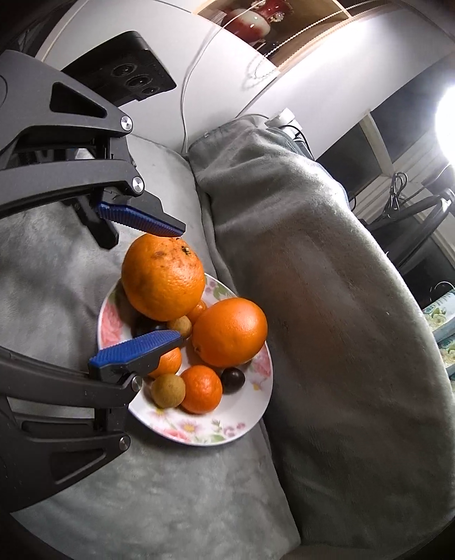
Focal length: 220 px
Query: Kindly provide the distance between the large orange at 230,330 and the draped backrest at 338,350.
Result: 0.100 m
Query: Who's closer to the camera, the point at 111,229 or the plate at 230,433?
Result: The point at 111,229
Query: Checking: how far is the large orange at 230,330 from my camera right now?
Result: 0.179 m
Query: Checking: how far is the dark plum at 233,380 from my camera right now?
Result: 0.188 m
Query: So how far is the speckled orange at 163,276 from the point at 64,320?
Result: 0.097 m
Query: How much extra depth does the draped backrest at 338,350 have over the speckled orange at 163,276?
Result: 0.031 m
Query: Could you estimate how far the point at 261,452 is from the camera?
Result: 0.173 m
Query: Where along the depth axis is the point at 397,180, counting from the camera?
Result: 0.222 m
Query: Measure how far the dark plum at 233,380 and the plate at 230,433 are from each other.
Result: 0.053 m
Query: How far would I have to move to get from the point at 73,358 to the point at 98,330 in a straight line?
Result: 0.038 m
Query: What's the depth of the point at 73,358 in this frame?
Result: 0.123 m
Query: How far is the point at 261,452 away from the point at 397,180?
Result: 0.392 m
